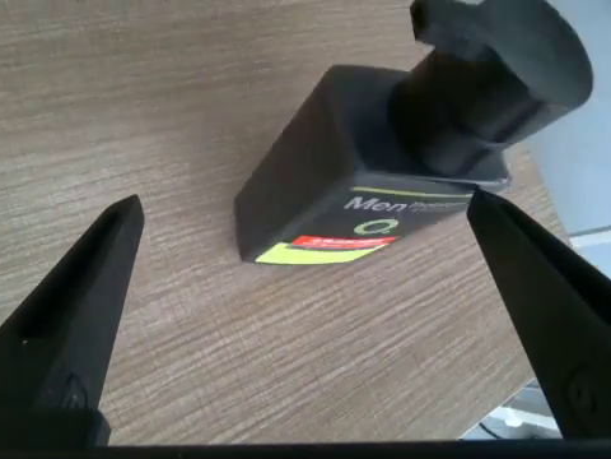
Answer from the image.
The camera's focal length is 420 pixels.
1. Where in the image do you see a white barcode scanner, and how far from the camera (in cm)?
The camera can't see the white barcode scanner from here.
